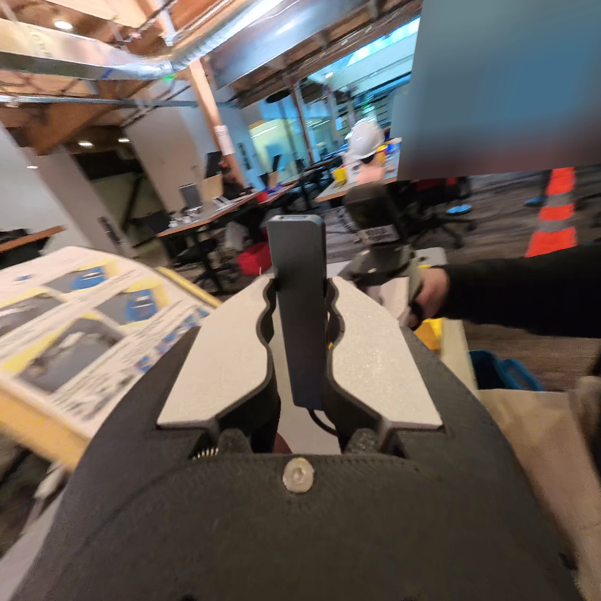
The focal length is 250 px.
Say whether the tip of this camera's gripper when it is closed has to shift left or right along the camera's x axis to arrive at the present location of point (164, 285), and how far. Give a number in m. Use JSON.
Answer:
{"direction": "left", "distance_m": 0.289}

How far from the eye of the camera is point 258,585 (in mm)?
37

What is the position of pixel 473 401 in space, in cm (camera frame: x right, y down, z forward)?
(4.6, 2.7, 6.7)

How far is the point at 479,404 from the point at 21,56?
4.15m

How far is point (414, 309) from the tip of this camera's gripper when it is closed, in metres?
0.16

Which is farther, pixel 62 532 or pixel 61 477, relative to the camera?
pixel 61 477

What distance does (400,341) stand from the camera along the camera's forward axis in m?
0.09

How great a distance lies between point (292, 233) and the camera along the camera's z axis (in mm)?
119

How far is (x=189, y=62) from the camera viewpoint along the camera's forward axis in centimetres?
356.1

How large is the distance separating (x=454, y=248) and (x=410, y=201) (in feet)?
1.88

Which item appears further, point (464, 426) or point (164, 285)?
point (164, 285)

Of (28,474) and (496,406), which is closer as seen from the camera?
(496,406)

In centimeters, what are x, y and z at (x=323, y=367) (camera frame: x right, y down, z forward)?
(1.4, 4.1, 15.3)

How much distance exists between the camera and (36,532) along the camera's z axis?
0.46 m

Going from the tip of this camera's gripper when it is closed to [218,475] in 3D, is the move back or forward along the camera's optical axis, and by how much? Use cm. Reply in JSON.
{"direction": "back", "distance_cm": 9.4}

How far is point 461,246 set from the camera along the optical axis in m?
2.23

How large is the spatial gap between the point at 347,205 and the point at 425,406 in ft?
0.78

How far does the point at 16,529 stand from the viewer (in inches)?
49.14

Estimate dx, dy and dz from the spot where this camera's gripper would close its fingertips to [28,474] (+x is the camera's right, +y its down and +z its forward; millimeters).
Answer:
(-1657, 1070, 1394)

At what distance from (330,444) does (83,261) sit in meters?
0.61

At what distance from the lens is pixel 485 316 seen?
0.34m

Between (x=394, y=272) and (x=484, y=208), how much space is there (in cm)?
327.4

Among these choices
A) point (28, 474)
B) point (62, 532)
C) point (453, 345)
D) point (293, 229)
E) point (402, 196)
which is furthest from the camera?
point (402, 196)

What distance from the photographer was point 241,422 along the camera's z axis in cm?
6.7

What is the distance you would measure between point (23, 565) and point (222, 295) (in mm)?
2698

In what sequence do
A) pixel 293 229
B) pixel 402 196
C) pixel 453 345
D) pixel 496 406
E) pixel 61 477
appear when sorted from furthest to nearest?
1. pixel 402 196
2. pixel 61 477
3. pixel 453 345
4. pixel 496 406
5. pixel 293 229

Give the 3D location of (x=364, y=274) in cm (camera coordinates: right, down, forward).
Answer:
(7.4, -2.9, 29.0)
